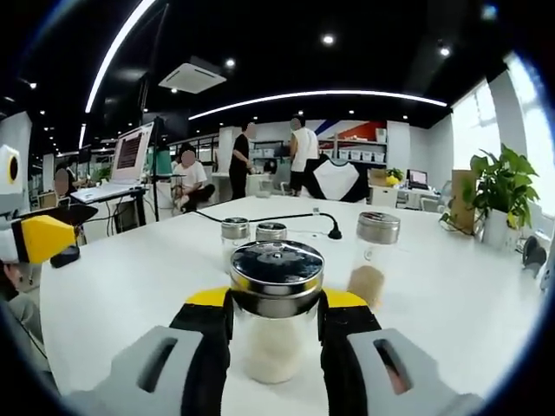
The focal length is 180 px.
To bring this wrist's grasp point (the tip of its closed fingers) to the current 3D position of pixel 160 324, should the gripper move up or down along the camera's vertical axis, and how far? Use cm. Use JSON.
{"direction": "down", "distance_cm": 8.0}

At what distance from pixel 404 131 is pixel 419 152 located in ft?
2.225

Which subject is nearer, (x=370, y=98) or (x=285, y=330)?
(x=285, y=330)

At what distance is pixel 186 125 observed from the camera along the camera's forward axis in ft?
5.527

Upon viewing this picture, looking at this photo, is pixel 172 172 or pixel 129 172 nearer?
pixel 129 172

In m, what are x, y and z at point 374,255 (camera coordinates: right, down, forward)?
(0.109, 0.053, 0.178)

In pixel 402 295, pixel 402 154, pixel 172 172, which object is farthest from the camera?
pixel 402 154

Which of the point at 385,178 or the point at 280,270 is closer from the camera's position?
the point at 280,270

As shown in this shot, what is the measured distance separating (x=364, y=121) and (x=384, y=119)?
585 mm

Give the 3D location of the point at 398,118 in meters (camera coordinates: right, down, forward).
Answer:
(3.217, -2.361, 3.579)

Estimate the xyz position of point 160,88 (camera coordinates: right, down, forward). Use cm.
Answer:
(-227.2, -236.0, 250.1)

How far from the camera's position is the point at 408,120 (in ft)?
11.358

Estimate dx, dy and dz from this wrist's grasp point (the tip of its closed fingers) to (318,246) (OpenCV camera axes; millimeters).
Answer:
(84, 31, 268)

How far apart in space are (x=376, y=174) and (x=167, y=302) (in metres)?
2.927

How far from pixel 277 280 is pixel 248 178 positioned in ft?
11.141

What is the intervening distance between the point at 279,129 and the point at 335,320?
18.744 feet

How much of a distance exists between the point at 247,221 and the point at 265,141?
18.215ft

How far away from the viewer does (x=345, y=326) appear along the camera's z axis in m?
0.061

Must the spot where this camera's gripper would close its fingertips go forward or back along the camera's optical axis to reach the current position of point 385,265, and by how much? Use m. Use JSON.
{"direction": "forward", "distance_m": 0.052}

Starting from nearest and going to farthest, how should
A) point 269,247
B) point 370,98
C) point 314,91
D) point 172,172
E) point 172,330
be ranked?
point 172,330, point 269,247, point 172,172, point 314,91, point 370,98

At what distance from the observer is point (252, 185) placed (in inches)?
133.91

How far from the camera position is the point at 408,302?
0.605 feet

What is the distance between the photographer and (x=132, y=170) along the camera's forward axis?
1.740 feet

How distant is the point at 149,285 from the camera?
213mm

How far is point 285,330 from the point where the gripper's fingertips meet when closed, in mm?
44

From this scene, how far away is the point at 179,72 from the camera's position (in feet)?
6.326

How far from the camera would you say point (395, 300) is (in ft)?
0.647
